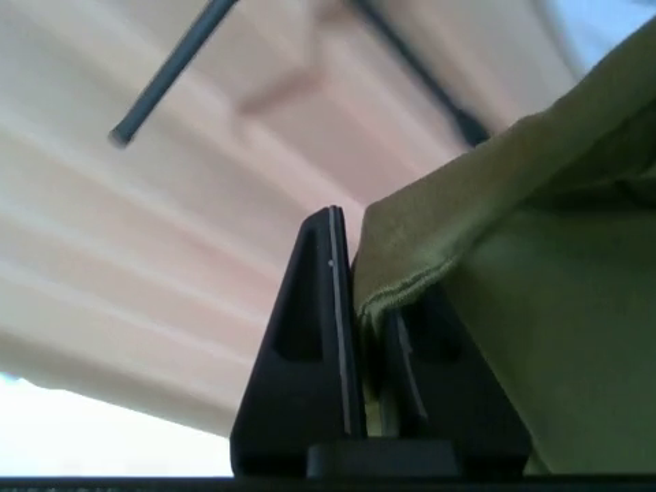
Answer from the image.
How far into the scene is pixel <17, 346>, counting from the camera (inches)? 40.0 inches
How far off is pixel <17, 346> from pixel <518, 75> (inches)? 45.9 inches
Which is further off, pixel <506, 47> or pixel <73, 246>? Pixel <73, 246>
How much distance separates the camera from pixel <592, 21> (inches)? 22.2 inches
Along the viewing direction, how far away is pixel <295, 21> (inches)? 24.4 inches
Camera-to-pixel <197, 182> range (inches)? 29.9 inches
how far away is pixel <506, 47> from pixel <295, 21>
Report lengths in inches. 11.8 inches
